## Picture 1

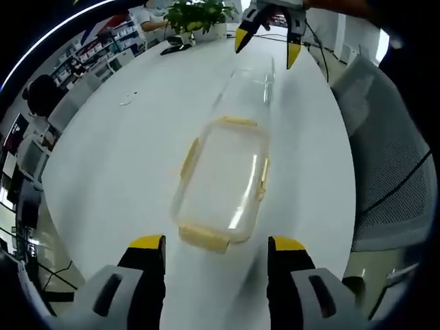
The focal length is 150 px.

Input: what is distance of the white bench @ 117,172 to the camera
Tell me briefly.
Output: Around 23.4 cm.
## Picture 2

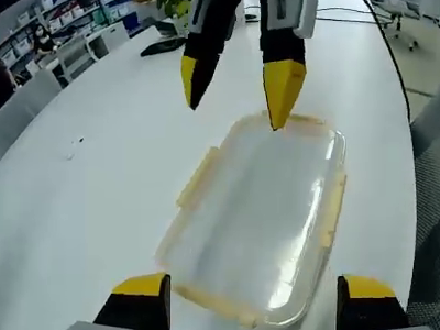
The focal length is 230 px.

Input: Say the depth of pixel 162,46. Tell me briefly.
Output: About 71.5 cm from the camera.
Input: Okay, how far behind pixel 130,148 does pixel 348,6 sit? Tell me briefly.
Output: Around 39.1 cm, I think.
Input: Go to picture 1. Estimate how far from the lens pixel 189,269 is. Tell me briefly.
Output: Around 15.0 cm.
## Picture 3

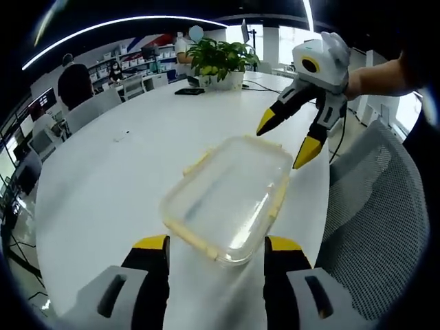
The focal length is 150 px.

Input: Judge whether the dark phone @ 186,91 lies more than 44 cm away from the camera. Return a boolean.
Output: true
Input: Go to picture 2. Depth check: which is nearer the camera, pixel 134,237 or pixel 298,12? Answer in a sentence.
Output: Pixel 298,12 sits closer.
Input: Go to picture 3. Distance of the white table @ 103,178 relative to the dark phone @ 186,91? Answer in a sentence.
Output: That's roughly 65.5 cm.
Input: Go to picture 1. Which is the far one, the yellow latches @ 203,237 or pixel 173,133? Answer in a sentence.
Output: That's pixel 173,133.
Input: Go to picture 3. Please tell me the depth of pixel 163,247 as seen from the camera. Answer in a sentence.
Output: The depth is 8.4 cm.
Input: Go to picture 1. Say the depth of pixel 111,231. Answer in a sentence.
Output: I'd estimate 18.2 cm.
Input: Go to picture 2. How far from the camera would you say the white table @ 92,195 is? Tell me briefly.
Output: Close to 32.3 cm.
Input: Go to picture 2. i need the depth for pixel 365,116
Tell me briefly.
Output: Roughly 28.8 cm.
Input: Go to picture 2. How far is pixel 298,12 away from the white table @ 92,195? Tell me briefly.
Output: Around 34.9 cm, point to point.
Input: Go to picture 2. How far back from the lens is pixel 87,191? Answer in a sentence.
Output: It's about 33.1 cm away.
